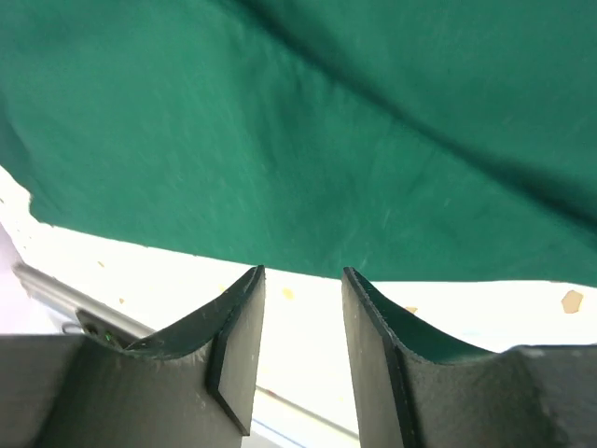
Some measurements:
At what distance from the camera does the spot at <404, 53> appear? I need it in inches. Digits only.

7.4

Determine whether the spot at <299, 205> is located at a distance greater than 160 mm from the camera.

yes

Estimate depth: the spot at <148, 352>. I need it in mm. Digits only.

67

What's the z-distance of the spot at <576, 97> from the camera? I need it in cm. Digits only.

16.4

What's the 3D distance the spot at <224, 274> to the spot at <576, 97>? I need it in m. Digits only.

0.312

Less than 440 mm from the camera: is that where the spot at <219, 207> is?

yes

